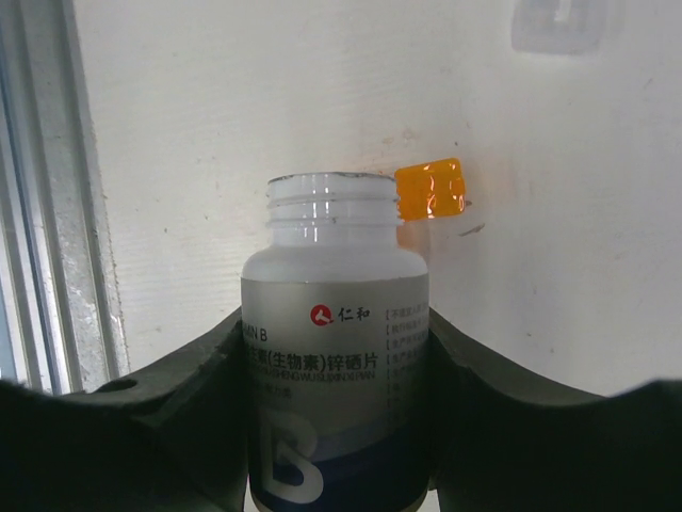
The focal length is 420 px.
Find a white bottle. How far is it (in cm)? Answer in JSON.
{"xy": [335, 298], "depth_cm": 9.1}
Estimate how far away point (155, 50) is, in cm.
26.0
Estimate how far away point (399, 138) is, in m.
0.247
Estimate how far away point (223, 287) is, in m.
0.267
